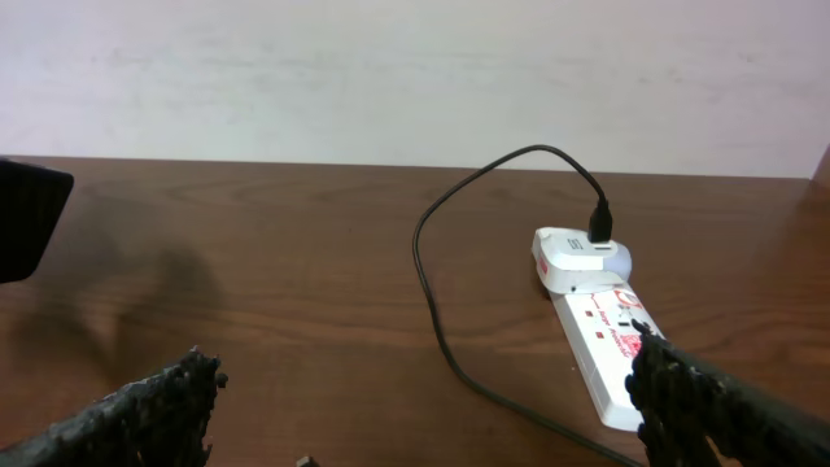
Could you check whether the gripper is right or left of the white adapter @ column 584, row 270 in this image? -> Left
Seen in this image, does the phone lie right or left of the gripper? -> Left
To place the phone at the white adapter, would a person move it down or up in the picture? -> Down
